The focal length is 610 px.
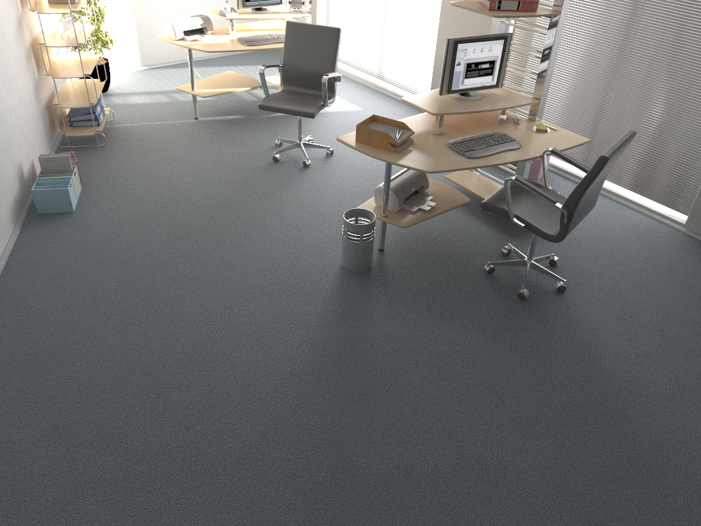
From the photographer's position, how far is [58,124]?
528cm

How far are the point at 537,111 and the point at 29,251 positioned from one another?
360 centimetres

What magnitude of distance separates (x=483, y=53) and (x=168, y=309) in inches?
104

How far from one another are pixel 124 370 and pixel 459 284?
2077mm

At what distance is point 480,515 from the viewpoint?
259cm

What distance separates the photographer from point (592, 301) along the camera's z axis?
3854 millimetres

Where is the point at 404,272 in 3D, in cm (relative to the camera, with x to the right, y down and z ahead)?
(36, 6, 402)

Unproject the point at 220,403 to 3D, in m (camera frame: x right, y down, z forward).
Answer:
(-0.65, 0.70, 3.02)

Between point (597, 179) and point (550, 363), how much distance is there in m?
1.05

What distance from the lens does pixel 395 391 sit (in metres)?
3.15

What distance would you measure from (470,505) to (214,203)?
9.69ft

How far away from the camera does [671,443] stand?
295 centimetres

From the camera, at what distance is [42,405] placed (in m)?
2.96

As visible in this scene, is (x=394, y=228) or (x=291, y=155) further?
(x=291, y=155)

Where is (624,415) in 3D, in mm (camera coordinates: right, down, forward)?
(1394, 775, 3087)

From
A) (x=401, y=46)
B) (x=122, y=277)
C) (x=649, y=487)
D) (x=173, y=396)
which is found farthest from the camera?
(x=401, y=46)

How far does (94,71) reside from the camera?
244 inches

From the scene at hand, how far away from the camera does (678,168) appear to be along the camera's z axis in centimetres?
460

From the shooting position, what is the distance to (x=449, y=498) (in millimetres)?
2647

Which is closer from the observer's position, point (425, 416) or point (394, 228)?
point (425, 416)

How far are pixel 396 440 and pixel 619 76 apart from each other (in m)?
3.48

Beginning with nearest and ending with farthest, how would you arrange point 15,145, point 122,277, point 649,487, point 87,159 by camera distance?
point 649,487 → point 122,277 → point 15,145 → point 87,159
